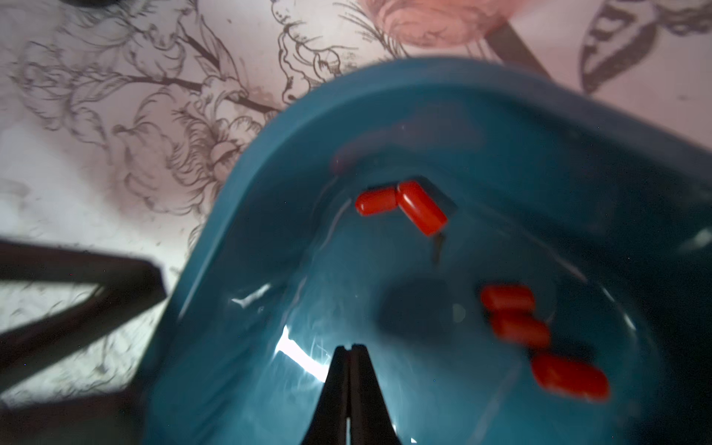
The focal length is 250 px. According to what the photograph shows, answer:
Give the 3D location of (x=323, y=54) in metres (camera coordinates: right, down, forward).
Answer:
(-0.013, -0.074, 0.121)

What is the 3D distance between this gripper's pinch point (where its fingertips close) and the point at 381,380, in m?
0.03

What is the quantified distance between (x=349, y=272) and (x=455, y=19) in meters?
0.12

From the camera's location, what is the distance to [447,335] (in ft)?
0.36

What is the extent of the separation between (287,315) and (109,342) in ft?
0.38

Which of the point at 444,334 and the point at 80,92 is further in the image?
the point at 80,92

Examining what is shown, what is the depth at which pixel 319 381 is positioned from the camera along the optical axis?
12.0 cm

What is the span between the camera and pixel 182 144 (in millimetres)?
135

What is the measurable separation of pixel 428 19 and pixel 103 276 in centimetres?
15.3

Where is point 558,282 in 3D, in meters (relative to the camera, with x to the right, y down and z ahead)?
(0.085, 0.024, 0.101)

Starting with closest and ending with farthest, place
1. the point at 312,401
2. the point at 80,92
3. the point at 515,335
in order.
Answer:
the point at 515,335, the point at 312,401, the point at 80,92

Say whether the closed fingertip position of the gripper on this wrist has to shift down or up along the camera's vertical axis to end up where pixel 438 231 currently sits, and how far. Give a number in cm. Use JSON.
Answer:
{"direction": "up", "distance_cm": 4.5}

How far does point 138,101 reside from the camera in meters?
0.14

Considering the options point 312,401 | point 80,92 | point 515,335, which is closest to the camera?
point 515,335

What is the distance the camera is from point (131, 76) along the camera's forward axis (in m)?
0.14

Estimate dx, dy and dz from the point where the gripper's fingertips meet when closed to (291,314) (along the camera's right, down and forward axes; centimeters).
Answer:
(-2.9, -0.7, 2.5)

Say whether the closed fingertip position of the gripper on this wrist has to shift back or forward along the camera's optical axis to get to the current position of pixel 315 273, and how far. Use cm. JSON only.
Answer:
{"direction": "forward", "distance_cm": 2.3}

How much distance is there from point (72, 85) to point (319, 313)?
0.19 metres

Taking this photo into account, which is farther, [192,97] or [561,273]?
[192,97]

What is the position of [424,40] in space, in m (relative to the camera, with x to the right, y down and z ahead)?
(0.034, -0.074, 0.113)

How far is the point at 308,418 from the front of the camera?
12.2 centimetres

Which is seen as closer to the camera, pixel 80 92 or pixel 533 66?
pixel 533 66

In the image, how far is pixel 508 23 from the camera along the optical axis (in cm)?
10.7

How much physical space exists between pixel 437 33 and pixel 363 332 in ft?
0.43

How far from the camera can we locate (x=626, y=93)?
0.330 ft

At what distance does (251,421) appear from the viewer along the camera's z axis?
0.412 ft

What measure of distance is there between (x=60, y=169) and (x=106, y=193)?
36 millimetres
